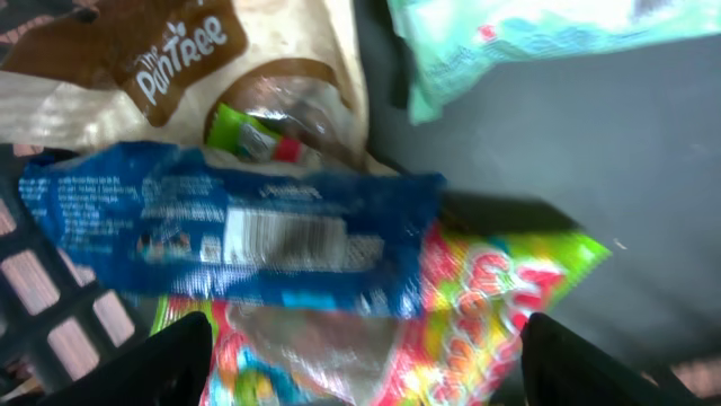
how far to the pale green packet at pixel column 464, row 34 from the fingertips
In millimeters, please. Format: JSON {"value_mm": 112}
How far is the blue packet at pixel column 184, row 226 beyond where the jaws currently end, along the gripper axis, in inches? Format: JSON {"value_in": 1.5}
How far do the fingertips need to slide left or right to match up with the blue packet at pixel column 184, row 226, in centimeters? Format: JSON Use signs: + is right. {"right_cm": -6.0}
